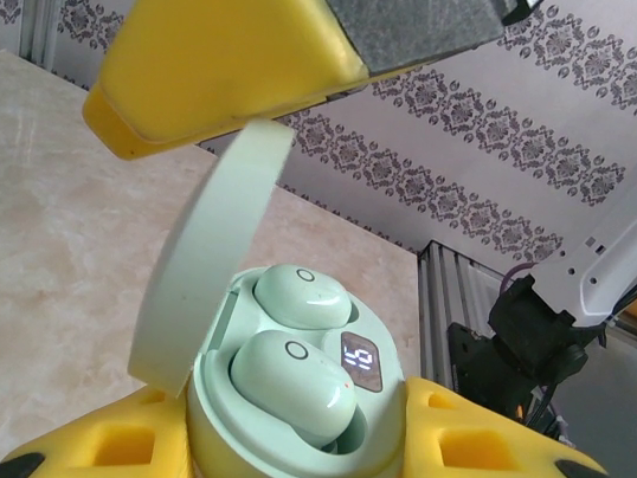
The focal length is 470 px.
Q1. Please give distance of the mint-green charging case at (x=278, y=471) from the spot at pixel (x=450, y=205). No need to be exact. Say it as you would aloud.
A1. seventy-three centimetres

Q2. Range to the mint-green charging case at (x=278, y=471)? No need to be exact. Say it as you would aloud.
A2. six centimetres

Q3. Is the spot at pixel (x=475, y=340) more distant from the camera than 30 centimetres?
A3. yes

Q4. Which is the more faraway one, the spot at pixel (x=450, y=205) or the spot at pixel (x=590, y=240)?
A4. the spot at pixel (x=450, y=205)

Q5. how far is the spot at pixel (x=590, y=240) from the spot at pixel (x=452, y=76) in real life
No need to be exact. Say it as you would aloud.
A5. thirty-five centimetres

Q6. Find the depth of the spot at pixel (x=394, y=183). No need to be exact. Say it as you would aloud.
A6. seventy-five centimetres

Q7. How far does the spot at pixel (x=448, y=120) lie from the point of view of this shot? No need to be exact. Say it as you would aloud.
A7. seventy centimetres

